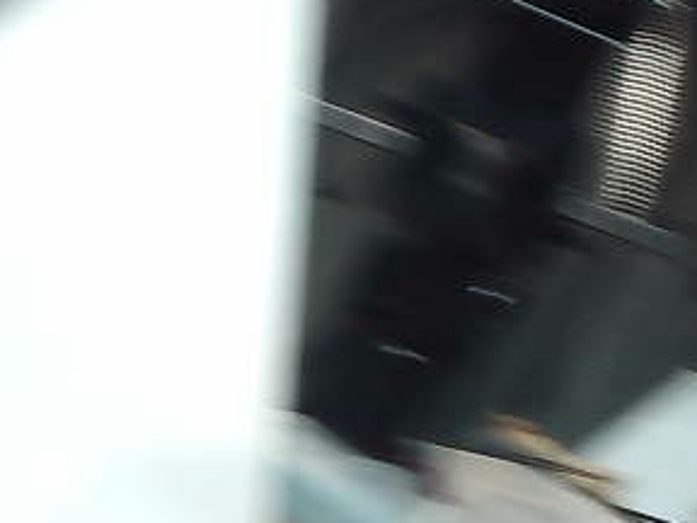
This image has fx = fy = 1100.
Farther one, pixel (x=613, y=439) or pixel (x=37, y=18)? Pixel (x=37, y=18)
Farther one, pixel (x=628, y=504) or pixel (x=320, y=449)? Pixel (x=320, y=449)
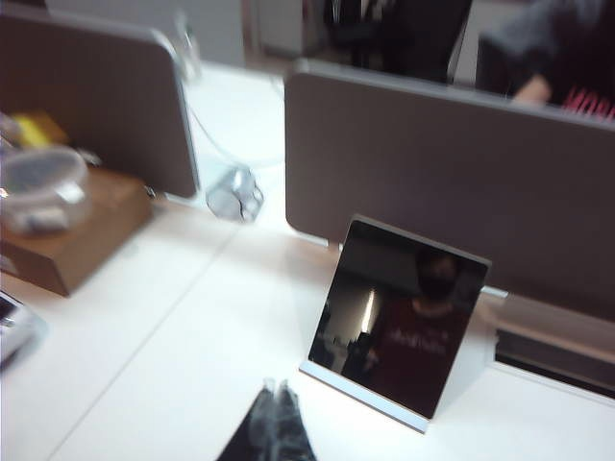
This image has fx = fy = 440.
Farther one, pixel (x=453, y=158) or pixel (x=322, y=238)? Pixel (x=322, y=238)
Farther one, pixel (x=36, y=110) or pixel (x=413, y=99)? Pixel (x=36, y=110)
